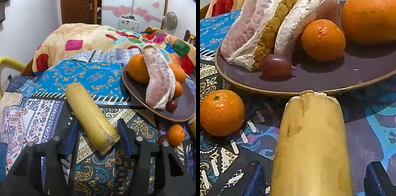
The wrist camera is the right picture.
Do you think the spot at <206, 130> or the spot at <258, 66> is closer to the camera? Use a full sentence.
Looking at the spot at <206, 130> and the spot at <258, 66>, the camera sits closer to the spot at <206, 130>.

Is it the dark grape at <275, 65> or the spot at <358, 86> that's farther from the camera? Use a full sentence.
Out of the dark grape at <275, 65> and the spot at <358, 86>, the one further from the camera is the dark grape at <275, 65>.

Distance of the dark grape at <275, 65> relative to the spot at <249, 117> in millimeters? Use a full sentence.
Going straight from the spot at <249, 117> to the dark grape at <275, 65> covers 45 millimetres.

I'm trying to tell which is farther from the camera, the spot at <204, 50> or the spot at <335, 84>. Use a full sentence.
As for the spot at <204, 50> and the spot at <335, 84>, the farther away is the spot at <204, 50>.

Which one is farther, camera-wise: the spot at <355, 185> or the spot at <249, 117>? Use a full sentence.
Of the spot at <355, 185> and the spot at <249, 117>, the more distant from the viewpoint is the spot at <249, 117>.

